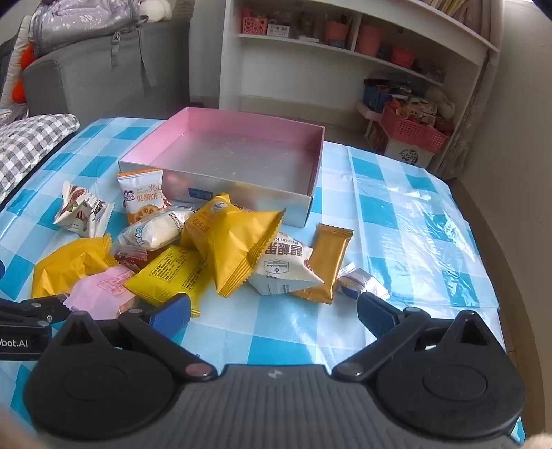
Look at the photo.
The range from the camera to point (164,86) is 32.9 in.
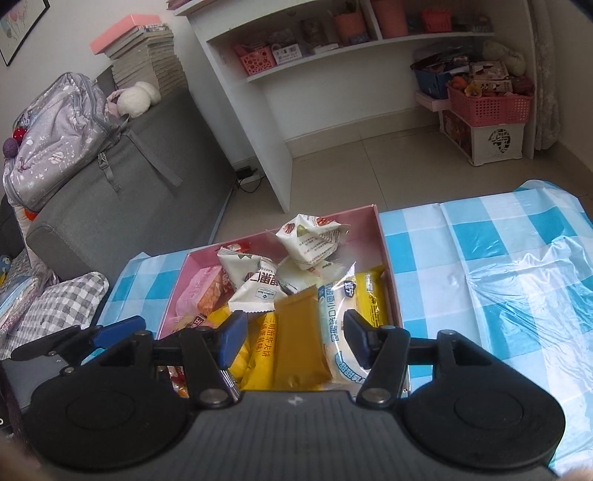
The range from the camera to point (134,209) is 23.6 in.
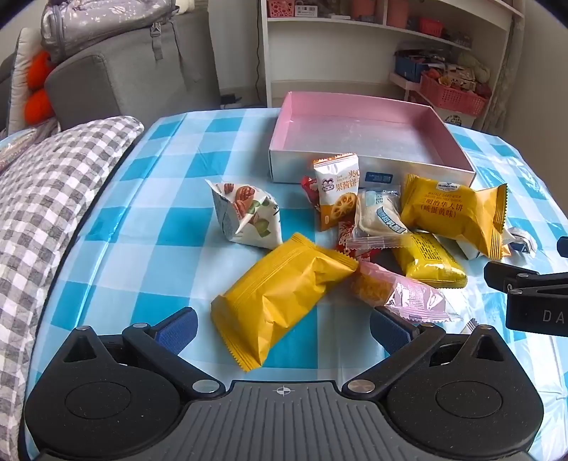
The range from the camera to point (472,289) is 8.3 in.
